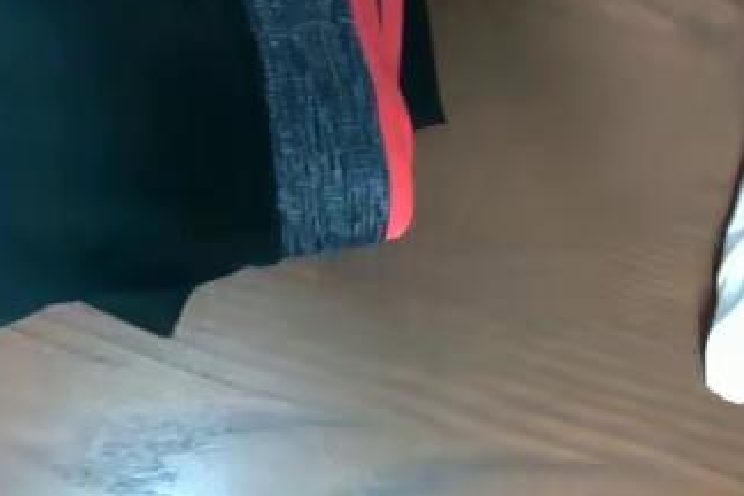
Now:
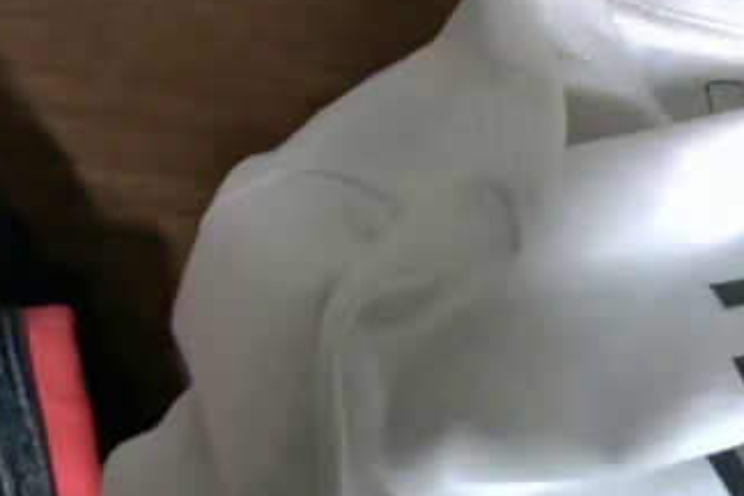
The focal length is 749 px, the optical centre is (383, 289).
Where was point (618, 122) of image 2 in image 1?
out of view
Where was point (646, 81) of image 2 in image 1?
out of view
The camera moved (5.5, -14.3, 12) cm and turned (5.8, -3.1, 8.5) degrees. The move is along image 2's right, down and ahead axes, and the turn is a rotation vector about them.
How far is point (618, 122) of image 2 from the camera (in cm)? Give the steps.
Match in image 1: out of view, so can't triangulate
Depth ≈ 18.4 cm
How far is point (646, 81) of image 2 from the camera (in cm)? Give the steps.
Match in image 1: out of view, so can't triangulate
Depth ≈ 19.5 cm
